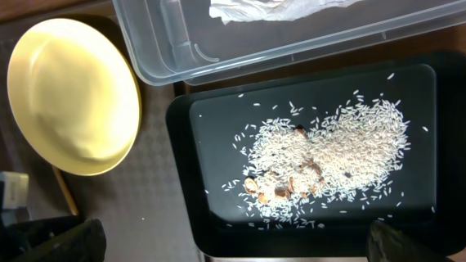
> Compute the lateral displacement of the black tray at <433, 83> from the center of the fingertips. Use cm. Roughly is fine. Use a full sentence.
The left/right gap between the gripper fingers and the black tray at <433, 83> measures 19 centimetres right.
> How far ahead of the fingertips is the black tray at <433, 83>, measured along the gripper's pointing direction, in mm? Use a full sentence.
The forward offset of the black tray at <433, 83> from the gripper's fingertips along the gripper's pointing direction is 177 millimetres.
